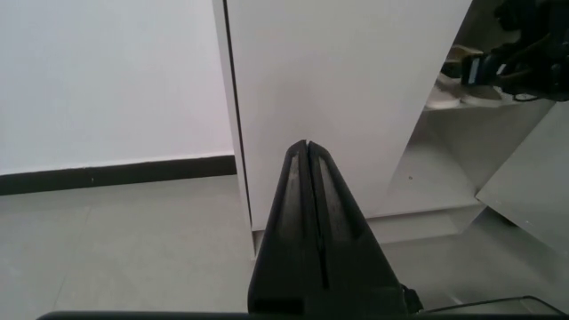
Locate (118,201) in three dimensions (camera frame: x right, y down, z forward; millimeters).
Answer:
(-342, 82, 600)

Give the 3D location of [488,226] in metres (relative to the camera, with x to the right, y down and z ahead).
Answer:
(0.436, 0.136, 0.603)

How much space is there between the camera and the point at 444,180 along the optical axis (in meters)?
0.52

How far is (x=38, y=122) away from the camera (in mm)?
506

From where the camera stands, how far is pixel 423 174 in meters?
0.53

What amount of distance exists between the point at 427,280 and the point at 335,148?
0.37m

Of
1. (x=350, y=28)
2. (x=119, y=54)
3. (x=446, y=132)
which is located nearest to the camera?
(x=350, y=28)

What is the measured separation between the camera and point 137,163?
588 mm

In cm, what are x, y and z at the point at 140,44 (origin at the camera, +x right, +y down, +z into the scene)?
(-21.8, -18.1, 44.1)

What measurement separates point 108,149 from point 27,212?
219mm

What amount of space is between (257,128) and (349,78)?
0.10 meters

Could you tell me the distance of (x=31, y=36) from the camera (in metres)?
0.42

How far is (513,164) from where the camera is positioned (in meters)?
0.43

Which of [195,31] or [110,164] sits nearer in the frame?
[195,31]

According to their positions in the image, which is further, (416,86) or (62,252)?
(62,252)

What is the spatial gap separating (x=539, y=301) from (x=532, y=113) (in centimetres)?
35.8

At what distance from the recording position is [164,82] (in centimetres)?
48.6

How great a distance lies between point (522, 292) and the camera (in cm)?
52.3

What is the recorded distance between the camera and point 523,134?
413mm

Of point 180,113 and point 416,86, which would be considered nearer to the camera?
point 416,86

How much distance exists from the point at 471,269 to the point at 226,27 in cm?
60.4

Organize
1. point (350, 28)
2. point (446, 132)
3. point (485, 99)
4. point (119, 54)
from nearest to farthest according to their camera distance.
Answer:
1. point (350, 28)
2. point (485, 99)
3. point (119, 54)
4. point (446, 132)

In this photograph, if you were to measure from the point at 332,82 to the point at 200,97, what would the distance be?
1.021 feet
